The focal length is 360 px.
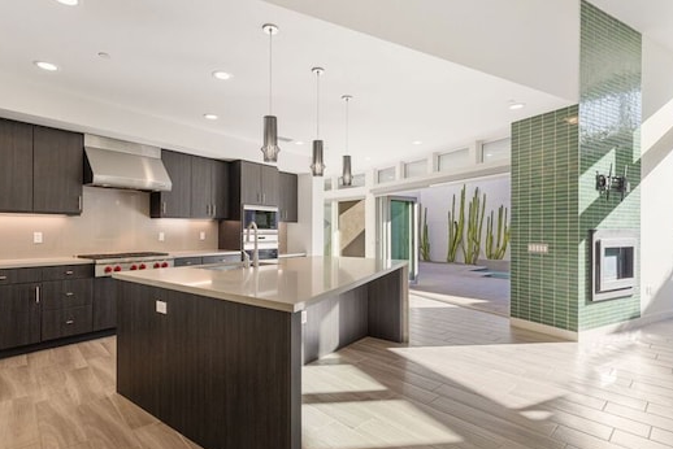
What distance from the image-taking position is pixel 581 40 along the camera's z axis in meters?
4.04

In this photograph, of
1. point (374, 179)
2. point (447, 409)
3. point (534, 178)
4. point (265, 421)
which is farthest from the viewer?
point (374, 179)

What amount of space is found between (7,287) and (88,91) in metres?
2.08

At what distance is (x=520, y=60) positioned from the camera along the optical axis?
3.40 meters

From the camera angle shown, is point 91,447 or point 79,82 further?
point 79,82

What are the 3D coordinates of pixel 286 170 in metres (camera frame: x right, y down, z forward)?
(-0.92, -0.97, 6.63)

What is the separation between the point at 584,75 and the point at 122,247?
5.83m

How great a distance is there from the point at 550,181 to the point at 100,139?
5252 millimetres

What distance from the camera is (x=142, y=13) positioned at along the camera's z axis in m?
2.46

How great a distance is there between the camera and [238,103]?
409cm

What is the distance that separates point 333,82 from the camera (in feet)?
11.6

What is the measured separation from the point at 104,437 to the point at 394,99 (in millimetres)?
3758

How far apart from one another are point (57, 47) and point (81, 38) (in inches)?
11.9

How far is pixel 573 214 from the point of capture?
3992mm

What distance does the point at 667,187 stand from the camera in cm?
499

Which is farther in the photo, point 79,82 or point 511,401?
point 79,82

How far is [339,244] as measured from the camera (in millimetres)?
9375

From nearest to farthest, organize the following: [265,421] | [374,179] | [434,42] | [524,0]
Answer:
[265,421] < [434,42] < [524,0] < [374,179]

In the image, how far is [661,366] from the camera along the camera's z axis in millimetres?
3202

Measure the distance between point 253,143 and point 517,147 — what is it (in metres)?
3.77

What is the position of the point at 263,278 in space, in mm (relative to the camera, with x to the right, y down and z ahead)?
(-482, 355, 2356)

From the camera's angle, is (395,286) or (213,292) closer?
(213,292)

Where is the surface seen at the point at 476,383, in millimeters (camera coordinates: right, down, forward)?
(1068, 1226, 2785)
